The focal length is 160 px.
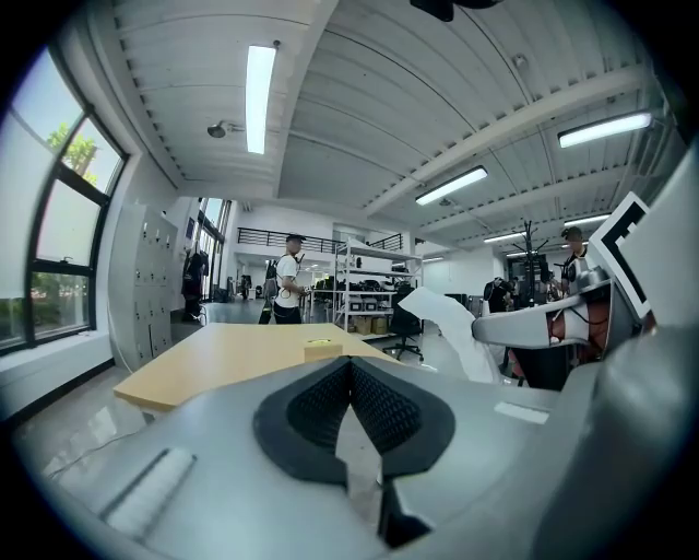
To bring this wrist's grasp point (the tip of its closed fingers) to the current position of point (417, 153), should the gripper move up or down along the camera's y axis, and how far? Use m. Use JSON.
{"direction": "up", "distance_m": 1.723}

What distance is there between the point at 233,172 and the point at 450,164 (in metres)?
3.232

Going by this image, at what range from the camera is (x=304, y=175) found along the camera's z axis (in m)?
2.370

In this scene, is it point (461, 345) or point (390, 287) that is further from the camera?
point (390, 287)

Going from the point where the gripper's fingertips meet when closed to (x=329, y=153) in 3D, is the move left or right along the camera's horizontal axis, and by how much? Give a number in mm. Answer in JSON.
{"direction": "left", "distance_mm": 284}

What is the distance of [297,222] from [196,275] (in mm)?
3465

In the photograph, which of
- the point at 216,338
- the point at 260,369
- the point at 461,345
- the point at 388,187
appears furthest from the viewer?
the point at 388,187

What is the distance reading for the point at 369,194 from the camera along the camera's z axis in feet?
9.611

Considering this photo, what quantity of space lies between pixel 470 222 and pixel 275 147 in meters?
4.563

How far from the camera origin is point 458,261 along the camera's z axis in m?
5.231

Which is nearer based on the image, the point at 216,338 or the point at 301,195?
the point at 216,338

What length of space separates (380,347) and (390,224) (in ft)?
9.344

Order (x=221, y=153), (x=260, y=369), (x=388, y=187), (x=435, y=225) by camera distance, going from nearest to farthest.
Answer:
(x=260, y=369) < (x=221, y=153) < (x=388, y=187) < (x=435, y=225)

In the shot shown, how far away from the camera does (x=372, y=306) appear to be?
321.5 cm

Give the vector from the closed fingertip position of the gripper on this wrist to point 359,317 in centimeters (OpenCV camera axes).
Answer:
(18.7, 69.2, 301.2)

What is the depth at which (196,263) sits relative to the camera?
7.580 ft

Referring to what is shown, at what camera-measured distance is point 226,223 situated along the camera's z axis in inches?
175.24

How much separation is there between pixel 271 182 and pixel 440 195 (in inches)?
110.19

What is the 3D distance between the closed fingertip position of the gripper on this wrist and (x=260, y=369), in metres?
0.598

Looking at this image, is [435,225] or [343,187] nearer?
[343,187]

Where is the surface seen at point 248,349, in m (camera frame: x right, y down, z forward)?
(-0.483, 0.336, 0.681)

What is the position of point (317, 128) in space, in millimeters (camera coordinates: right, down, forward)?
(-369, -1714, 1474)

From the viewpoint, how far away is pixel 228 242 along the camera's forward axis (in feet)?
14.594

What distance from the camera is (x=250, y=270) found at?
5116mm

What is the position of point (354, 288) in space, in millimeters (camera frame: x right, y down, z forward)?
(89, 174, 3125)

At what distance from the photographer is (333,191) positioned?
2.877 m

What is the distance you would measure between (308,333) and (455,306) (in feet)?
3.448
